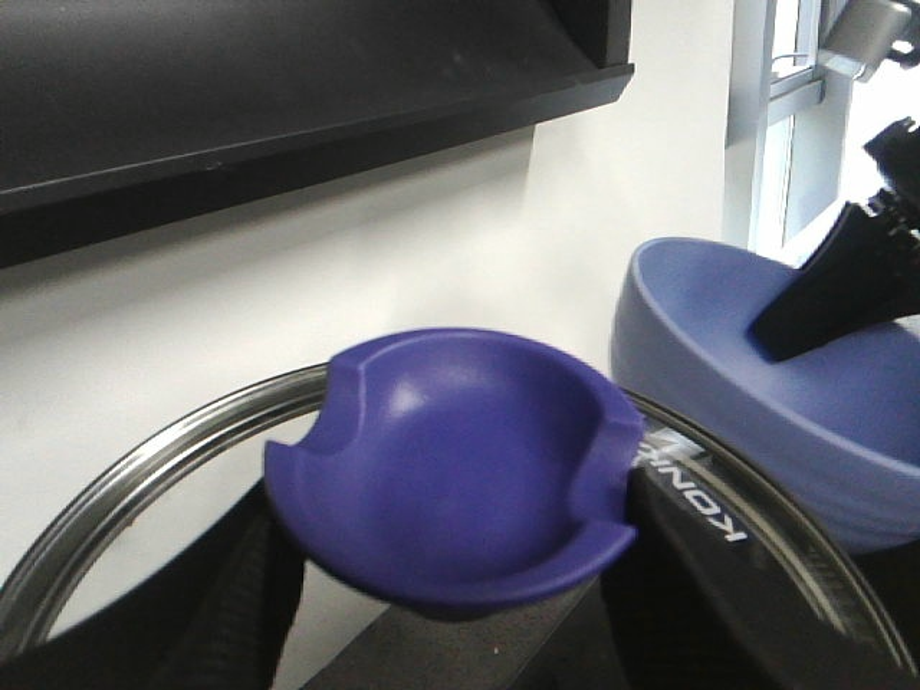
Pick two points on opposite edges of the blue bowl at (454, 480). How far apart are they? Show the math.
Physical size: about 5.3 cm
Opposite edges: (267, 456), (625, 486)
Size in pixels = sqrt((625 - 267)^2 + (486 - 456)^2) = 359 px
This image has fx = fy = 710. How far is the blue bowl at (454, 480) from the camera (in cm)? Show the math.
Distance = focal length * physical size / size in pixels = 710 * 5.3 / 359 = 10.5 cm
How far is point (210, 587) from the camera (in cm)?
8.1
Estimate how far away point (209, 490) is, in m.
0.090
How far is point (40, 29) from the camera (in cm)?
22.1
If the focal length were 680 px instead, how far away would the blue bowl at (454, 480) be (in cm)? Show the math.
Distance = focal length * physical size / size in pixels = 680 * 5.3 / 359 = 10.0 cm
